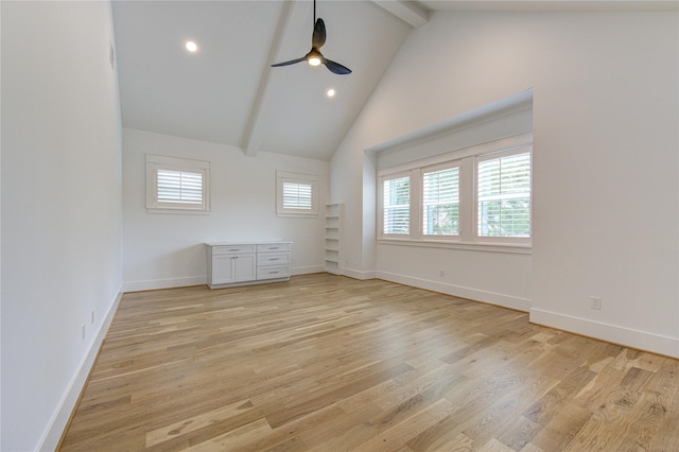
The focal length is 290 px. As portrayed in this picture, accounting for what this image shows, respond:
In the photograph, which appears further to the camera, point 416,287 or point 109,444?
point 416,287

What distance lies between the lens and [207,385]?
2025 millimetres

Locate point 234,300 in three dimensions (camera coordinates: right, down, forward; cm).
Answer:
(-155, 111, 434)

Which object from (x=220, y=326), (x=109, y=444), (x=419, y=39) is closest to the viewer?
(x=109, y=444)

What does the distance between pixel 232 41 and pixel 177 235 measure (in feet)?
11.0

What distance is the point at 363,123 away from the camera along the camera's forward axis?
5.99m

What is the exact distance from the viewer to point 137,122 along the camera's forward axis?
490cm

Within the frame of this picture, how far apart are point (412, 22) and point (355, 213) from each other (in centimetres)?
344

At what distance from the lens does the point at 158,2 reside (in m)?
3.59

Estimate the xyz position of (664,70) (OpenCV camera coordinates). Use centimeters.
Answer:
(282, -135, 253)

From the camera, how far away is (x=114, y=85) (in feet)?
12.1

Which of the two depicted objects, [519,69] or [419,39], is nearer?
[519,69]

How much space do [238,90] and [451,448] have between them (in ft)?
17.4

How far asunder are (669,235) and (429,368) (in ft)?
7.84

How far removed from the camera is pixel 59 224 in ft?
5.40

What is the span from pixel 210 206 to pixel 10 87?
15.5 ft

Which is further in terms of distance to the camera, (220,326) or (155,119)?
(155,119)

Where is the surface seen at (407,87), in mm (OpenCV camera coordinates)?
(1167, -2361, 4977)

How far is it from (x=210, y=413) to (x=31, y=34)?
2.07m

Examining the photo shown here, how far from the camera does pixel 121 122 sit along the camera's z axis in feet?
15.6

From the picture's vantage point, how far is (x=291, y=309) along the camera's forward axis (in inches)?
153

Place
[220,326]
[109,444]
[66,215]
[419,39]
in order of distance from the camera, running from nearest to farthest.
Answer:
[109,444], [66,215], [220,326], [419,39]

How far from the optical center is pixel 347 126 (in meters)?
6.31
